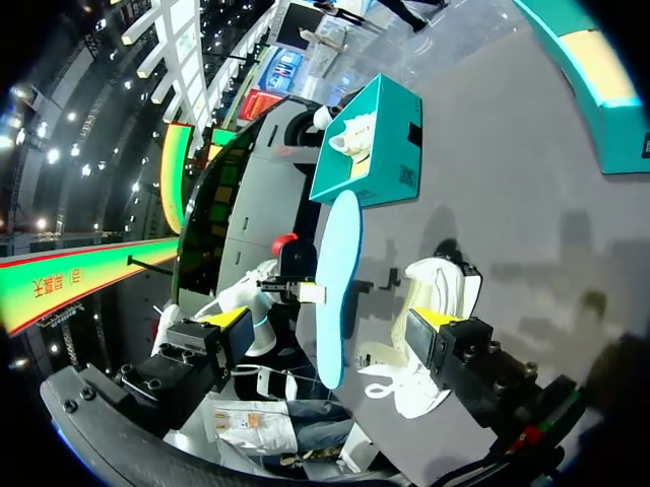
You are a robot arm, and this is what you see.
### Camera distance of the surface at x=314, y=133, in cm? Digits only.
276.1

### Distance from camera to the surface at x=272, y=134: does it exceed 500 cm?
no

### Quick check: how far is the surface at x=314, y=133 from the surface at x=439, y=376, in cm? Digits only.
307.5

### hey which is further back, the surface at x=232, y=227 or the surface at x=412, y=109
surface at x=232, y=227

